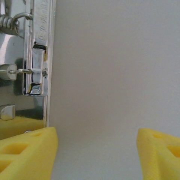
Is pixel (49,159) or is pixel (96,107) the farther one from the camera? pixel (96,107)
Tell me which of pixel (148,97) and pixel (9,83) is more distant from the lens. pixel (148,97)
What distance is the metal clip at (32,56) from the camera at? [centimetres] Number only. 8.6
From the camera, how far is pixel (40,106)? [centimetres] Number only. 8.9
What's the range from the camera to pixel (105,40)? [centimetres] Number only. 10.3
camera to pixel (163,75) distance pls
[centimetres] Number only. 12.5
